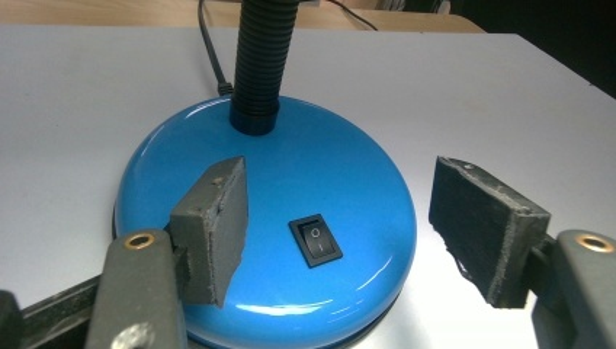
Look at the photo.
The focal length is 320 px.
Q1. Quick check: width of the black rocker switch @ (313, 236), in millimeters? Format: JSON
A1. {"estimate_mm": 14}

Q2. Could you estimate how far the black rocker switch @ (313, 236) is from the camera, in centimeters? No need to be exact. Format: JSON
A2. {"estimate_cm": 13}

